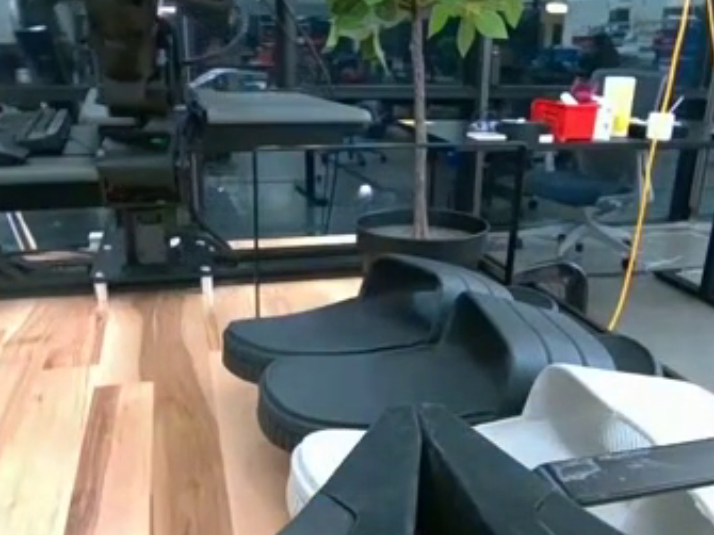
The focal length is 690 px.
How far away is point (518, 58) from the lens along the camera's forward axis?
12.363ft

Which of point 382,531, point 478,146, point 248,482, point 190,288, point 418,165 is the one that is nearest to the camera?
point 382,531

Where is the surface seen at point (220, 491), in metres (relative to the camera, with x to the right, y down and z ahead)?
(-0.080, 0.131, 0.395)

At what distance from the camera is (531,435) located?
0.322 m

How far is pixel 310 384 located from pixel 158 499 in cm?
11.5

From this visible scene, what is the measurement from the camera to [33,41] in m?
3.295

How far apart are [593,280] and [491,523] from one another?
3.875m

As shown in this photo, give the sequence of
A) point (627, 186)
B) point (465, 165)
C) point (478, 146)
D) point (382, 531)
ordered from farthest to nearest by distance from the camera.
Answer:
point (627, 186)
point (465, 165)
point (478, 146)
point (382, 531)

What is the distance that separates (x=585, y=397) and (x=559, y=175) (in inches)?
139.97

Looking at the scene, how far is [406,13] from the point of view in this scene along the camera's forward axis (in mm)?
538

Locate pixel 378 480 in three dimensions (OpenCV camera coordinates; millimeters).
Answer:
(2, 24, 76)

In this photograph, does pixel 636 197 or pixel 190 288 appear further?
pixel 636 197

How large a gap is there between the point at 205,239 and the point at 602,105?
7.564ft

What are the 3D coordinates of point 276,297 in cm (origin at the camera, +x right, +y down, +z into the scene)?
(-8.5, 3.2, 72.3)

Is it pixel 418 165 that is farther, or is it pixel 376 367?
pixel 418 165

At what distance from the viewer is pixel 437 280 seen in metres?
0.469

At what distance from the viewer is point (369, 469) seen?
0.078m

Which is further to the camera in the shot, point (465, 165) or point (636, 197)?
point (636, 197)

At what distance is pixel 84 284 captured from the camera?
0.719 metres

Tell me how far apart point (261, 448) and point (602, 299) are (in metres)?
3.292

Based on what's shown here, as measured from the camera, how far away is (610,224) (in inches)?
167.63

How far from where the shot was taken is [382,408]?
1.144 ft

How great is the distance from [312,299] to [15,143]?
69.3cm
